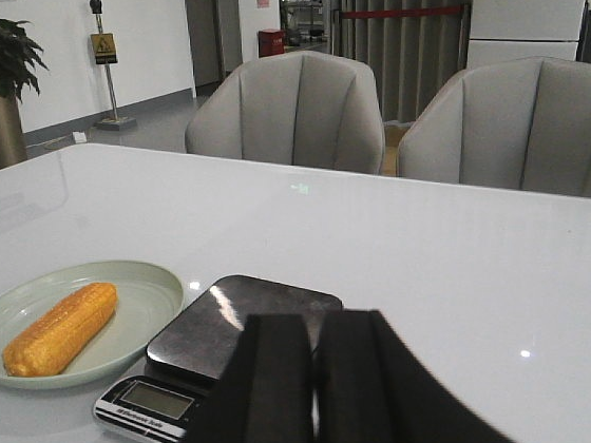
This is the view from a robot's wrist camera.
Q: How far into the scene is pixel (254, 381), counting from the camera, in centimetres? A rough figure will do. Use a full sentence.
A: The estimated depth of pixel (254, 381) from the camera is 8 cm.
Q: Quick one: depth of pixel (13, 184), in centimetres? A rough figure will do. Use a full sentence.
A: Pixel (13, 184) has a depth from the camera of 94 cm.
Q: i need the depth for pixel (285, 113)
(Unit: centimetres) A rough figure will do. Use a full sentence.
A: From the look of it, pixel (285, 113) is 129 cm from the camera.
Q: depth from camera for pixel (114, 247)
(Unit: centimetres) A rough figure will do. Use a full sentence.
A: Pixel (114, 247) lies at roughly 70 cm from the camera.
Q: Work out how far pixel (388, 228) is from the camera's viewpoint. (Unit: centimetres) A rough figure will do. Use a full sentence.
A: The depth of pixel (388, 228) is 73 cm.
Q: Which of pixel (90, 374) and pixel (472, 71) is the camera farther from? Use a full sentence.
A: Between pixel (90, 374) and pixel (472, 71), the greater distance from the camera belongs to pixel (472, 71).
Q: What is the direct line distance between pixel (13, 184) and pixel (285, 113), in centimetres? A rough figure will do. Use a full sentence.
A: The straight-line distance between pixel (13, 184) and pixel (285, 113) is 63 cm.
